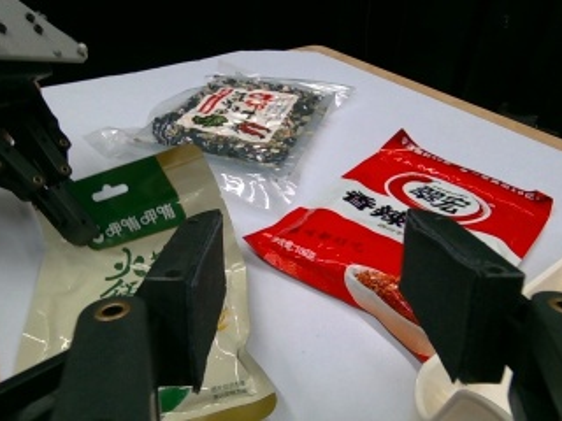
Prompt: Distance from the surface at <378, 264> to the surface at <148, 262>? Tell me briefly.
Response: Around 6.0 in, point to point.

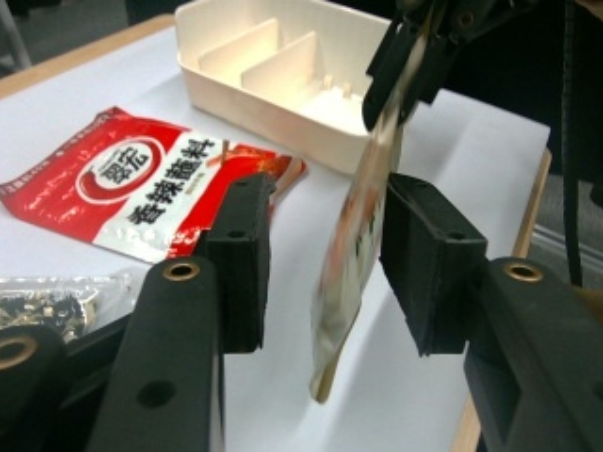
Prompt: Distance from the surface at <115, 117> to the surface at <400, 402>? Tell me briefly.
Response: Around 14.4 in, point to point.

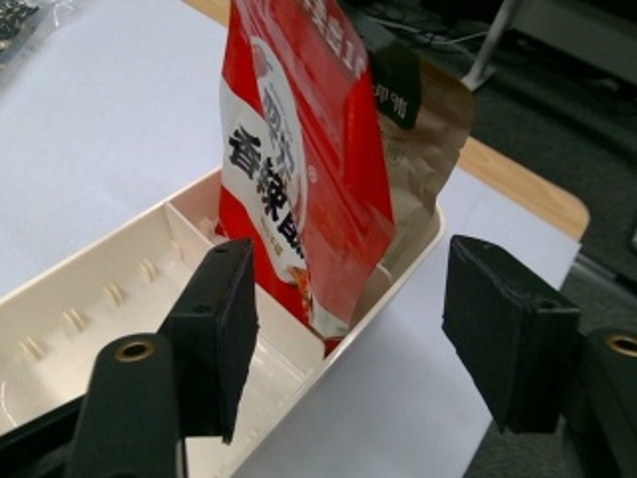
Prompt: Distance from the surface at <476, 447> to the surface at <217, 317>? Tell me briefly.
Response: Around 9.7 in, point to point.

